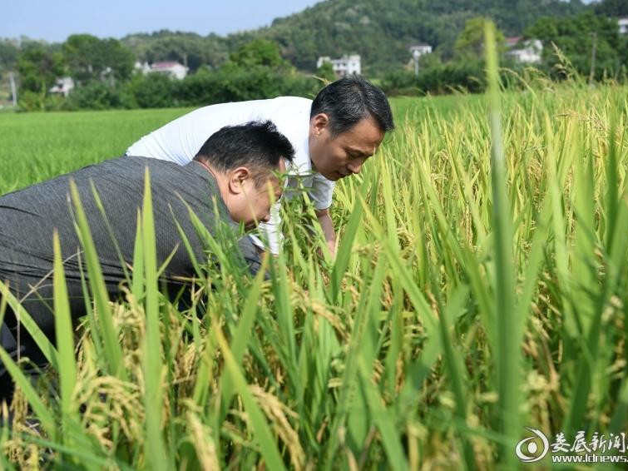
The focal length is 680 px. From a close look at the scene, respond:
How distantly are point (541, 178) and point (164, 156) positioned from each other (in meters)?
1.41

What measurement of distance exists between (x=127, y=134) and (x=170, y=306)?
38.4 feet

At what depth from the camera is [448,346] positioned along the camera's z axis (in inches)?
26.3

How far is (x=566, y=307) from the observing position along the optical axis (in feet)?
2.77

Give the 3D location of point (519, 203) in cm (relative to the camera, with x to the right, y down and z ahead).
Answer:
(53, -8, 176)

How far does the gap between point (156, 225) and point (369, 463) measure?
86 cm

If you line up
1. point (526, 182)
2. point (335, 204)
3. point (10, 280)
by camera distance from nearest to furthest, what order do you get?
point (10, 280) → point (526, 182) → point (335, 204)

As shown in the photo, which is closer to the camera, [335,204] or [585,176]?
[585,176]

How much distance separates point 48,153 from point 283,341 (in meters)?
7.78

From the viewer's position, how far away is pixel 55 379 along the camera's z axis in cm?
127

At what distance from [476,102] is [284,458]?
19.1ft

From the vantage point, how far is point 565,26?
2514 inches

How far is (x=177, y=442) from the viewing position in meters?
0.83

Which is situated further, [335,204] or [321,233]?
[335,204]

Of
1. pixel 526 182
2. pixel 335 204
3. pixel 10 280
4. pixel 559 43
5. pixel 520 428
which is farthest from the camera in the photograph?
pixel 559 43

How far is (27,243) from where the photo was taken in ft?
4.94

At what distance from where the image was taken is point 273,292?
3.37ft

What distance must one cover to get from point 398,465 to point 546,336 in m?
0.40

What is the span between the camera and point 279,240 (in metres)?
1.18

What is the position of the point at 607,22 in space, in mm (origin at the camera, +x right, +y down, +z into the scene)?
(23689, -17219, 55644)

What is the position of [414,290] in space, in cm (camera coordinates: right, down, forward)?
(13, 7, 88)

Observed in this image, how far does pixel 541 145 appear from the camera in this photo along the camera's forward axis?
2.36 meters

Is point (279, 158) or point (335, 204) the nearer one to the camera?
point (279, 158)
